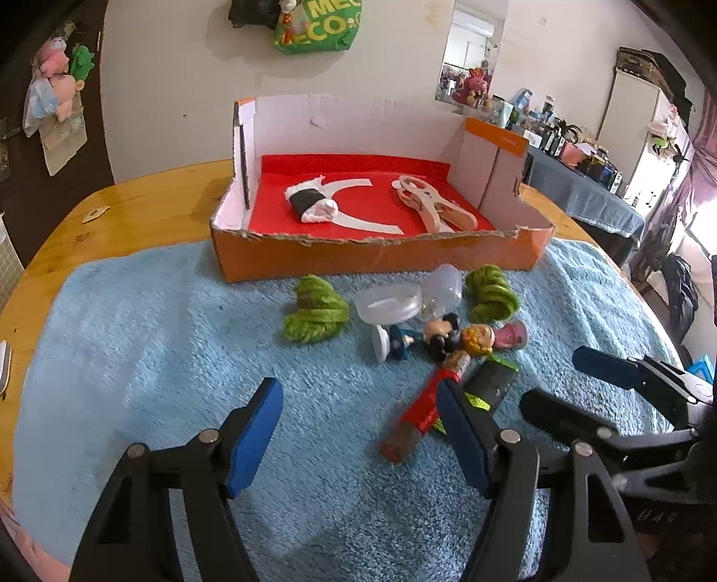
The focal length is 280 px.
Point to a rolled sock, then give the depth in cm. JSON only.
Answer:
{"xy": [311, 203], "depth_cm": 22.4}

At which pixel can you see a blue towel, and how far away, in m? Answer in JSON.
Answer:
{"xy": [156, 358], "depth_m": 0.130}

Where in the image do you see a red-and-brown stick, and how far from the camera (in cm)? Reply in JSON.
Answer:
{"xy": [419, 414], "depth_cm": 12.0}

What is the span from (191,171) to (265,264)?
0.335m

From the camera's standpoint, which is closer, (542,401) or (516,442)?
(516,442)

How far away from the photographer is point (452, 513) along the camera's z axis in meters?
0.098

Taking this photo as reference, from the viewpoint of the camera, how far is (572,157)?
3.083ft

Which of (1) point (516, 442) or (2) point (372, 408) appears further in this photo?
(2) point (372, 408)

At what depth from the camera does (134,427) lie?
100 mm

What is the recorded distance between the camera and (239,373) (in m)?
0.135

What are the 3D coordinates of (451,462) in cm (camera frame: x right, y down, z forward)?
(4.6, 7.5, 11.5)

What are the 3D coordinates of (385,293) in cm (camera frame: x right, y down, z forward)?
(1.6, -1.0, 16.6)

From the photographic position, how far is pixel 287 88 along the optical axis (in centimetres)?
90.1

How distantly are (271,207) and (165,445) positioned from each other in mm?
223

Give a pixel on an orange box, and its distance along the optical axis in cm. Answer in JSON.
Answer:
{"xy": [381, 257], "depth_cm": 17.0}

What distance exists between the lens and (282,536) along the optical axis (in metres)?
0.085

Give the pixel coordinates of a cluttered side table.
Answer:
[583,179]

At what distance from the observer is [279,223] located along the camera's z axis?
0.745ft

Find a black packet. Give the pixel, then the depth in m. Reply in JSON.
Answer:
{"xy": [491, 381], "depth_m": 0.135}

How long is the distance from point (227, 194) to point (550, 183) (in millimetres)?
1027

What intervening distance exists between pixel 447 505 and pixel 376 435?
0.051 m

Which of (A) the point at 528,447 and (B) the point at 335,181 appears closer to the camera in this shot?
(A) the point at 528,447

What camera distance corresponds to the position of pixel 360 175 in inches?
12.75
